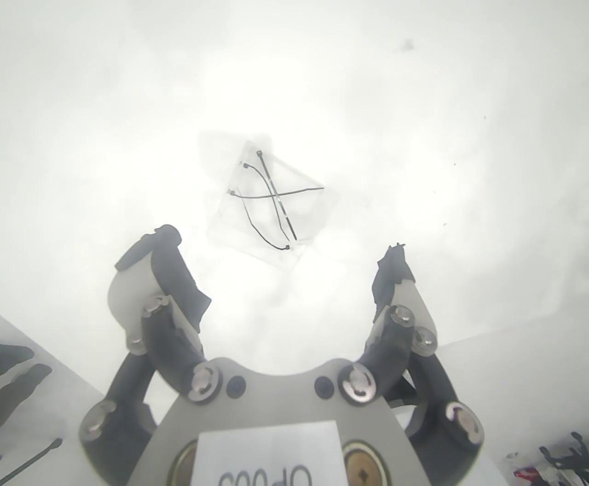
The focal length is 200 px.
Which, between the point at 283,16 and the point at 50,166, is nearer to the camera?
the point at 283,16

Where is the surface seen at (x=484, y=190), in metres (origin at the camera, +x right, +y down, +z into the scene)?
(0.230, -0.058, 0.235)

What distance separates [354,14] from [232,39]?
100 mm

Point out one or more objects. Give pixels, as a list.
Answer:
- clear square tray [317, 209]

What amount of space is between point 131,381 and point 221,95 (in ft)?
0.686

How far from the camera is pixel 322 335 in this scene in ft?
1.028

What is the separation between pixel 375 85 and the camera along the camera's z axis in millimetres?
186

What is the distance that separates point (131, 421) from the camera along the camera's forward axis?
66 millimetres

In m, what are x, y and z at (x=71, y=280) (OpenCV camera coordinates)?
(-0.253, 0.047, 0.244)

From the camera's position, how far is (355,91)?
0.188 m

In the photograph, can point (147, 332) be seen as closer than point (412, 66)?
Yes

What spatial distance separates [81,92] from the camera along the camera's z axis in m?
0.175

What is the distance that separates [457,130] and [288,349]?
0.346 m

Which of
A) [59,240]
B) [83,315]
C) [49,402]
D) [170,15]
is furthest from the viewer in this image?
[49,402]

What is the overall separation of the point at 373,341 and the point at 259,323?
0.242 metres

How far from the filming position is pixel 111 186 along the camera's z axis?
0.675 ft

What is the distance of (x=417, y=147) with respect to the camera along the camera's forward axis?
0.211 meters

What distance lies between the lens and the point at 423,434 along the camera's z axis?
6.5cm
